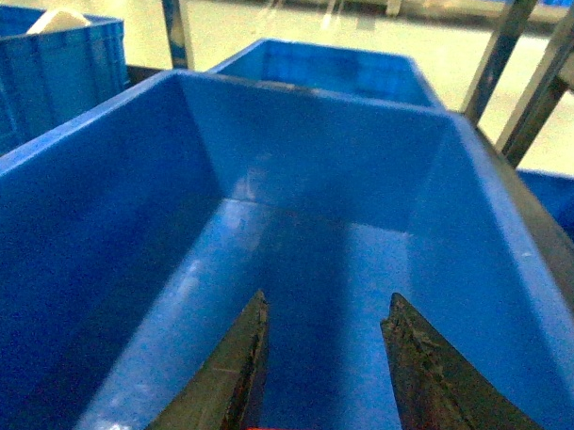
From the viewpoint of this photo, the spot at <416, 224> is 47.3 centimeters away.
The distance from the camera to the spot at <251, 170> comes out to 50.8 centimeters.
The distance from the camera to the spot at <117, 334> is 35.0 centimeters.
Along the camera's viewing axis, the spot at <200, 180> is 53.0 centimeters out.
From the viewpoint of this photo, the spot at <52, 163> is 28.2 centimeters away.
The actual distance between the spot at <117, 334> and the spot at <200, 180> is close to 24.4 centimeters.
